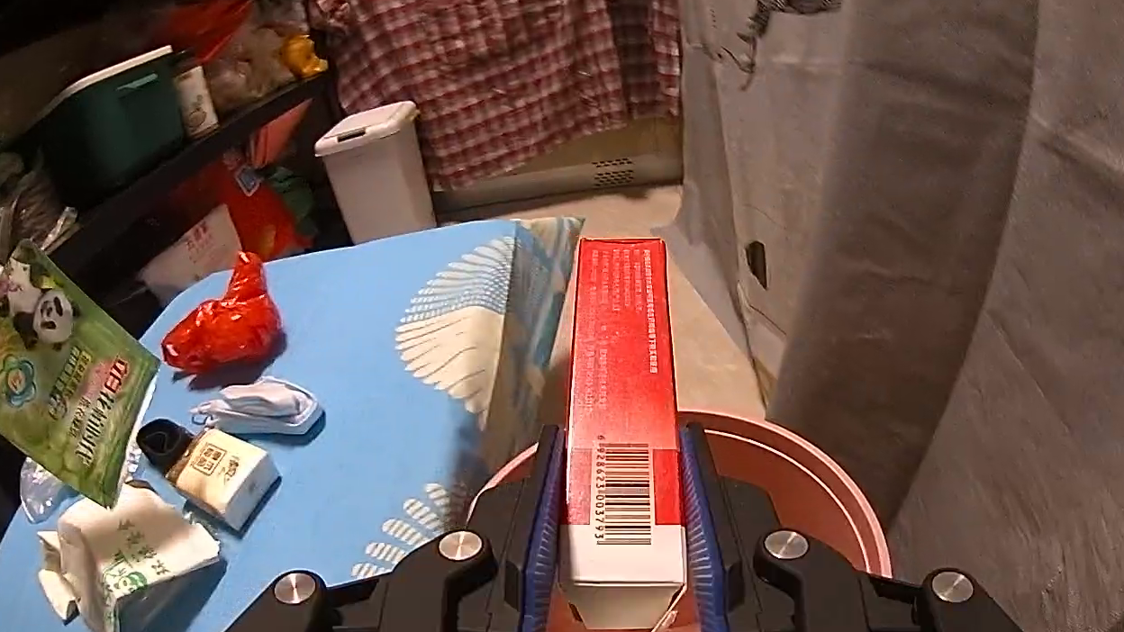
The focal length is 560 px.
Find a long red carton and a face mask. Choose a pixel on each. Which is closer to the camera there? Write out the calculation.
Long red carton: pixel (625, 385), depth ~ 12.8 cm
Face mask: pixel (265, 417), depth ~ 32.3 cm
Compare the depths: 12.8 < 32.3
Closer: long red carton
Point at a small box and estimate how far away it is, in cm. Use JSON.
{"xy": [229, 471], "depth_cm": 27.2}
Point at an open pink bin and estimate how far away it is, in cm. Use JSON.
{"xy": [856, 511], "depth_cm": 28.8}
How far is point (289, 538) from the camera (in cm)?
26.2
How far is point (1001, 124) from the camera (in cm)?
21.0
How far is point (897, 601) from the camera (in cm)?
6.9
